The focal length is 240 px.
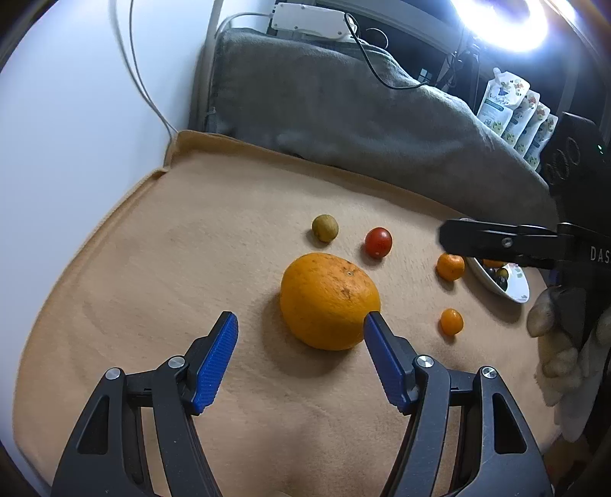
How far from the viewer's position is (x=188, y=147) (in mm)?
276

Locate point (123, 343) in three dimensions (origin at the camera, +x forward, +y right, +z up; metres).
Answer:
(0.118, -0.121, -0.061)

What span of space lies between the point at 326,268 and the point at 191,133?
0.869 ft

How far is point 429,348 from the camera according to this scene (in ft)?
0.58

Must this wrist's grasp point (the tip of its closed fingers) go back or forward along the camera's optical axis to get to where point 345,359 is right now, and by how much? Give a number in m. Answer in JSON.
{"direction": "forward", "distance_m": 0.027}

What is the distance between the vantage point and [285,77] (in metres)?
0.25

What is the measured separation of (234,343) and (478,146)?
1.359 feet

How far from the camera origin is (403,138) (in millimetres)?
283

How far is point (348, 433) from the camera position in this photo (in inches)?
4.64

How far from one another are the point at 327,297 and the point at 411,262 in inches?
6.54

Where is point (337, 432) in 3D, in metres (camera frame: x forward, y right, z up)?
(0.118, 0.023, -0.114)

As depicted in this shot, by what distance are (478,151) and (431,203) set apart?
128 millimetres

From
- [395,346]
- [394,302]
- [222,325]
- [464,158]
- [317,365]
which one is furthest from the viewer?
[464,158]

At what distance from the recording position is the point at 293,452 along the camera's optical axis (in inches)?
4.08

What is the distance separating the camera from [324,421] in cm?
12.2

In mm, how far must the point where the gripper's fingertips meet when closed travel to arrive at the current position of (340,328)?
25

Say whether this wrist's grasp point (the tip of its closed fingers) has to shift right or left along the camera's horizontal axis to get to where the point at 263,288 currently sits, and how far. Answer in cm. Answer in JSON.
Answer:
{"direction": "left", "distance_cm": 2.9}

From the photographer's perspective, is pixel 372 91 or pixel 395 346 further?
pixel 372 91

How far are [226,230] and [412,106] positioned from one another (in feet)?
0.97

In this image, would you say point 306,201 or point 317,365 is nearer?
point 317,365

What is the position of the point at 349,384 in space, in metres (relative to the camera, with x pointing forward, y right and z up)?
(0.144, 0.034, -0.091)

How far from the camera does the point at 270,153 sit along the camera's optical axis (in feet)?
1.02

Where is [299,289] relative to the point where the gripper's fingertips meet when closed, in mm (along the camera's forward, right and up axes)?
(10, 0, 14)

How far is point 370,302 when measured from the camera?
141mm

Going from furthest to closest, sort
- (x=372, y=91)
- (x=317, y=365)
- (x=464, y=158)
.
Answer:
(x=464, y=158) → (x=372, y=91) → (x=317, y=365)

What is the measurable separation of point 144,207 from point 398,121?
0.34 meters

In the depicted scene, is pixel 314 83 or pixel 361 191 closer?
pixel 314 83
